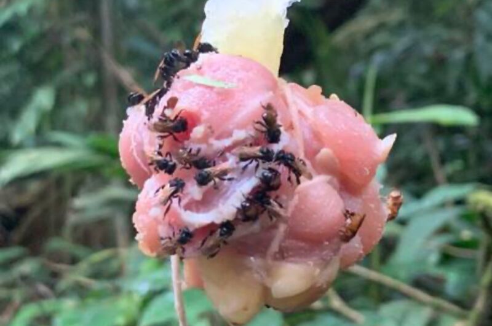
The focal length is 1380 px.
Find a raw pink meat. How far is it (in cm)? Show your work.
Pixel: (291, 204)
Opposite edges: (121, 134), (387, 215)
Size in the image = √((387 − 121)² + (215 − 134)²) = 278 px
Physical size ≈ 6.4 cm
Distance = focal length × physical size / size in the image = 1380 × 6.4 / 278 = 31.8 cm
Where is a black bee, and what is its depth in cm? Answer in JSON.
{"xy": [269, 124], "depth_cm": 31.4}
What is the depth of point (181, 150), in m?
0.32
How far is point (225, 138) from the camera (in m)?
0.31
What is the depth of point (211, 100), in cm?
31.8
